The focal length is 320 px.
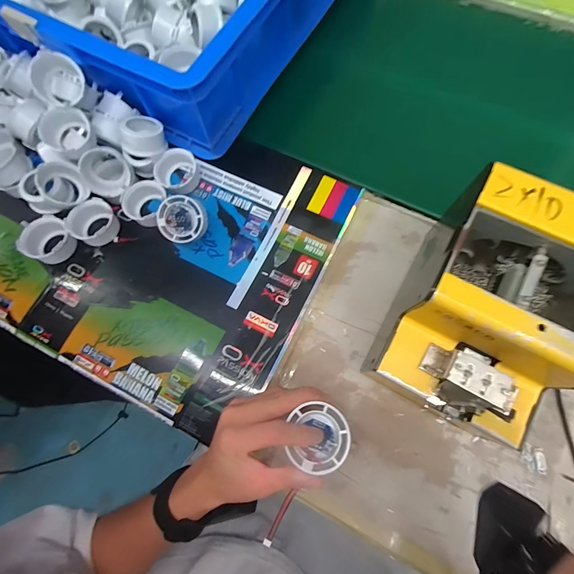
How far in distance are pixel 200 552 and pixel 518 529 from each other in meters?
0.357

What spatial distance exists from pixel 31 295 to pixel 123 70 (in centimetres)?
27.9

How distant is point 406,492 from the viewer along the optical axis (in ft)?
1.011

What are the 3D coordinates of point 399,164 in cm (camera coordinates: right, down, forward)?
(25.5, -27.9, 72.0)

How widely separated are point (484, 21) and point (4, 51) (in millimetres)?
739

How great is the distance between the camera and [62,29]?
0.336m

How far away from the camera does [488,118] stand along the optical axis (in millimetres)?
639

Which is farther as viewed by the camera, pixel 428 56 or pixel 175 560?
pixel 428 56

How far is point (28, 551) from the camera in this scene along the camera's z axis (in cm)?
30.7

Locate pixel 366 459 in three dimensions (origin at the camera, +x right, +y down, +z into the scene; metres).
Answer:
(0.080, 0.174, 0.320)

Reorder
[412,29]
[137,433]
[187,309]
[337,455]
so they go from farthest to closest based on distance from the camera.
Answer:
[137,433] > [412,29] > [187,309] > [337,455]

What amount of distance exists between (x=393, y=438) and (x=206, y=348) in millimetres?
220

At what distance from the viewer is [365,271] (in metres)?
0.379

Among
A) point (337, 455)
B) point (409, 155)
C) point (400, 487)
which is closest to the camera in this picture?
point (337, 455)

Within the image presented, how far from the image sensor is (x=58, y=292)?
378mm

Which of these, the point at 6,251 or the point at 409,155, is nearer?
the point at 6,251

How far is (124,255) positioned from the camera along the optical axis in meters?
0.399

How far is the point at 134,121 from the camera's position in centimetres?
39.6

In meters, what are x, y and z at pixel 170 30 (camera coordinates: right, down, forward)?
(-0.132, -0.292, 0.360)

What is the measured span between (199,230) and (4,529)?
0.361 meters

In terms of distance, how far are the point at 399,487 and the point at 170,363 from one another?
0.875 feet

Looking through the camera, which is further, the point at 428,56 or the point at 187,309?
the point at 428,56

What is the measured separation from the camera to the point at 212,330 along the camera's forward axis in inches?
14.28
